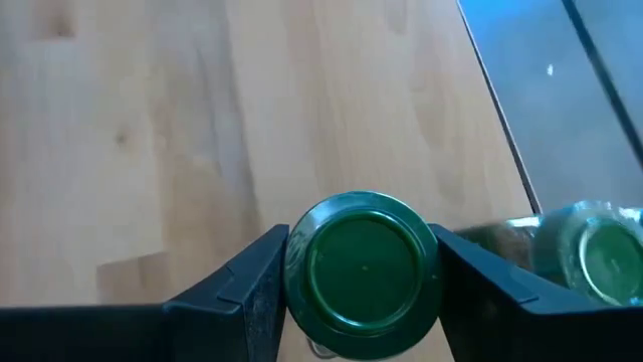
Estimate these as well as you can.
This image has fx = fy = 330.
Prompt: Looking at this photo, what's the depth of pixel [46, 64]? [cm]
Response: 24.5 centimeters

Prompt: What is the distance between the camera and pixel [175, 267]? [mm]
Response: 225 millimeters

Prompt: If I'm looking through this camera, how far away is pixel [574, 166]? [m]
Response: 1.334 meters

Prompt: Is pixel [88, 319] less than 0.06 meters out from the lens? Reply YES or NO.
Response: YES

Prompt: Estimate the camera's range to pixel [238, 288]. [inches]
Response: 2.5 inches

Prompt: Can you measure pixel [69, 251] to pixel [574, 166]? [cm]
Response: 163.8 centimeters

